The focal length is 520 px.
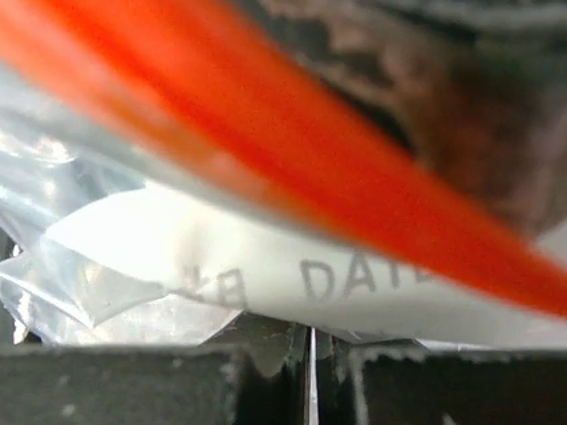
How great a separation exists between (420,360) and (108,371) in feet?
0.065

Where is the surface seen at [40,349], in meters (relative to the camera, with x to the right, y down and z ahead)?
(-0.016, 0.009, 0.036)

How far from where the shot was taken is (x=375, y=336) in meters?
0.085

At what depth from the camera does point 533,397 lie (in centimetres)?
3.1

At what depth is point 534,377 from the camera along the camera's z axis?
0.032m

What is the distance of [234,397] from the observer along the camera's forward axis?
0.034 m

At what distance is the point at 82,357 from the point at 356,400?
1.8 cm

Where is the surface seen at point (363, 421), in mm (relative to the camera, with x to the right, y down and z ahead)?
(5, 13, 33)

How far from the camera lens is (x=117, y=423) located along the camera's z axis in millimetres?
32

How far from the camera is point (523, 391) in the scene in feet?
0.103

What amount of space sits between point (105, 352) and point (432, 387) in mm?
21

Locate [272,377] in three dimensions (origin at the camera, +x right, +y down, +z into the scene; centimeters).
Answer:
(-0.1, 1.4, 4.3)

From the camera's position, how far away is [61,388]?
0.034 metres

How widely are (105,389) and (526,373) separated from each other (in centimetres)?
2.6

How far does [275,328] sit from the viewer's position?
8.7 centimetres

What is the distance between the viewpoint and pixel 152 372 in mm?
34
